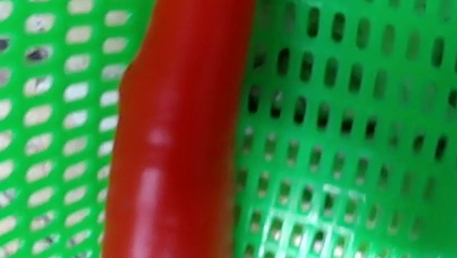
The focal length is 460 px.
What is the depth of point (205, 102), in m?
0.111
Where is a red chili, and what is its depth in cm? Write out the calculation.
Position in the image: (172, 143)
Edge pixels: (120, 89), (238, 103)
Span in the image = sqrt((238 - 120)**2 + (103 - 89)**2) = 119 px
Physical span ~ 3.1 cm
Distance = focal length * physical span / span in the image = 460 * 3.1 / 119 = 12.0 cm
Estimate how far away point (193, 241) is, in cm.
12.0
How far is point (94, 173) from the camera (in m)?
0.135
